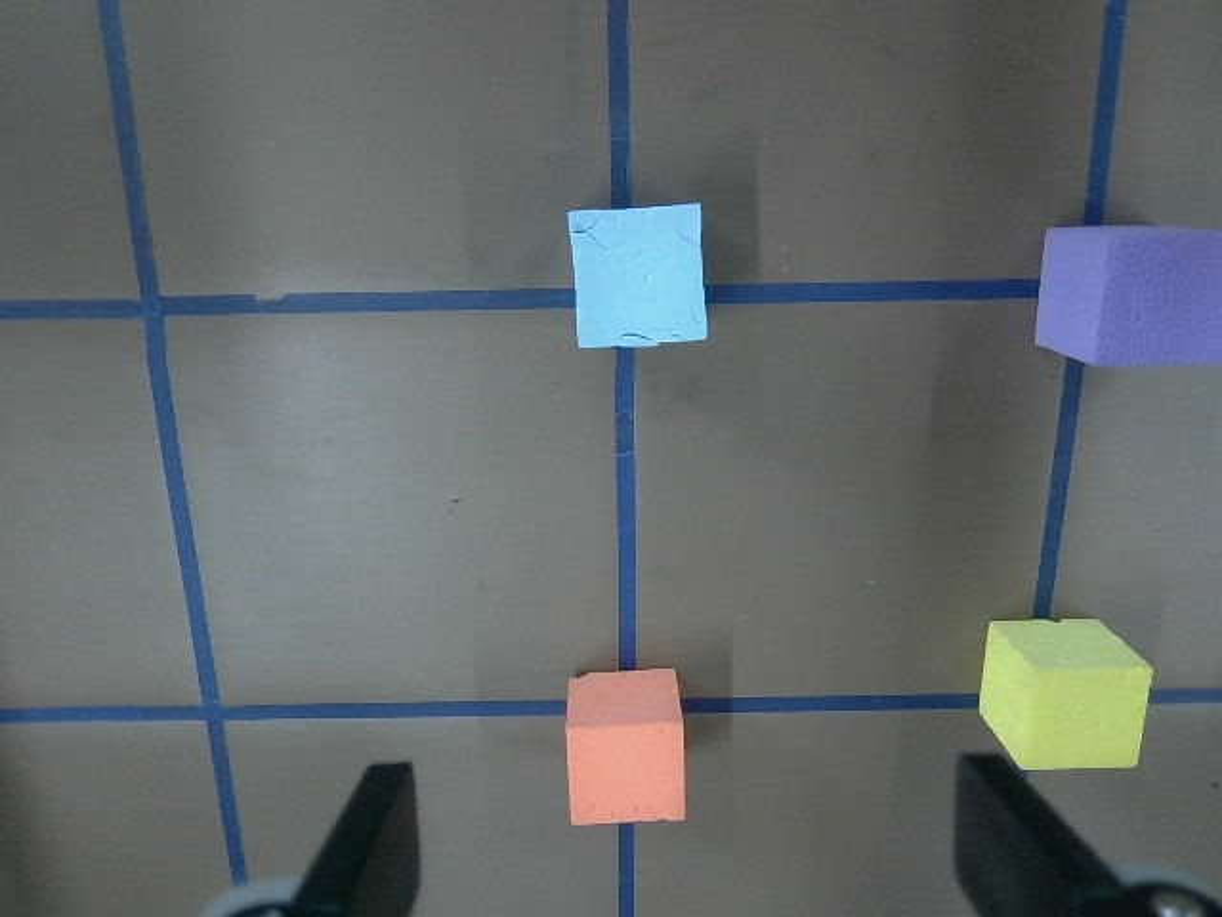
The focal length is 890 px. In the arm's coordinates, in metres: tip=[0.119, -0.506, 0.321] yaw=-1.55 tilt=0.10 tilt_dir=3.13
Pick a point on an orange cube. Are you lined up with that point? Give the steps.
Orange cube: at (625, 717)
Going straight down, the gripper lands at: (639, 439)
Offset right in the image ≈ -0.011 m
Offset up in the image ≈ -0.139 m
Image right, in the arm's axes = (cos(yaw), sin(yaw)) = (cos(-1.55), sin(-1.55)) = (0.021, -1.000)
Image up, in the arm's axes = (-sin(yaw), cos(yaw)) = (1.000, 0.021)
Move = offset right × image right + offset up × image up = -0.011 × (0.021, -1.000) + (-0.139) × (1.000, 0.021) = (-0.139, 0.008) m
Goal = tip + move = (0.119, -0.506) + (-0.139, 0.008) = (-0.020, -0.498) m
Length of the move = √((-0.139)² + 0.008²) = 0.139 m
Lined up (within 0.02 m)? 0.139 ≥ 0.02, so no
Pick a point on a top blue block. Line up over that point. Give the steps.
Top blue block: at (638, 266)
Going straight down, the gripper lands at: (639, 439)
Offset right in the image ≈ 0.000 m
Offset up in the image ≈ 0.091 m
Image right, in the arm's axes = (cos(yaw), sin(yaw)) = (cos(-1.55), sin(-1.55)) = (0.021, -1.000)
Image up, in the arm's axes = (-sin(yaw), cos(yaw)) = (1.000, 0.021)
Move = offset right × image right + offset up × image up = 0.000 × (0.021, -1.000) + 0.091 × (1.000, 0.021) = (0.091, 0.002) m
Goal = tip + move = (0.119, -0.506) + (0.091, 0.002) = (0.210, -0.504) m
Length of the move = √(0.091² + 0.002²) = 0.091 m
Lined up before moving (within 0.02 m)? 0.091 ≥ 0.02, so no
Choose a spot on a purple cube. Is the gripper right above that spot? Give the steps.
Purple cube: at (1131, 295)
Going straight down, the gripper lands at: (639, 439)
Offset right in the image ≈ 0.219 m
Offset up in the image ≈ 0.073 m
Image right, in the arm's axes = (cos(yaw), sin(yaw)) = (cos(-1.55), sin(-1.55)) = (0.021, -1.000)
Image up, in the arm's axes = (-sin(yaw), cos(yaw)) = (1.000, 0.021)
Move = offset right × image right + offset up × image up = 0.219 × (0.021, -1.000) + 0.073 × (1.000, 0.021) = (0.078, -0.217) m
Goal = tip + move = (0.119, -0.506) + (0.078, -0.217) = (0.197, -0.723) m
Length of the move = √(0.078² + (-0.217)²) = 0.231 m
Lined up (within 0.02 m)? 0.231 ≥ 0.02, so no
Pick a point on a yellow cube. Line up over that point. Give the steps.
Yellow cube: at (1062, 686)
Going straight down, the gripper lands at: (639, 439)
Offset right in the image ≈ 0.211 m
Offset up in the image ≈ -0.122 m
Image right, in the arm's axes = (cos(yaw), sin(yaw)) = (cos(-1.55), sin(-1.55)) = (0.021, -1.000)
Image up, in the arm's axes = (-sin(yaw), cos(yaw)) = (1.000, 0.021)
Move = offset right × image right + offset up × image up = 0.211 × (0.021, -1.000) + (-0.122) × (1.000, 0.021) = (-0.118, -0.214) m
Goal = tip + move = (0.119, -0.506) + (-0.118, -0.214) = (0.001, -0.720) m
Length of the move = √((-0.118)² + (-0.214)²) = 0.244 m
Lined up before moving (within 0.02 m)? 0.244 ≥ 0.02, so no
